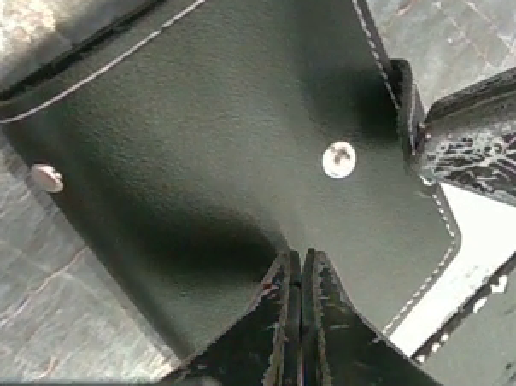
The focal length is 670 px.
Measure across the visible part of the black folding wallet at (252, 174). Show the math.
Physical span ≈ 7.5 cm
Opposite edges: (107, 265), (395, 87)
Span in the image = √((395 - 107)² + (265 - 87)²) = 339 px
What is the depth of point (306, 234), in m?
0.155
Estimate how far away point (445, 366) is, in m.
0.231
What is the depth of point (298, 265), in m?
0.137
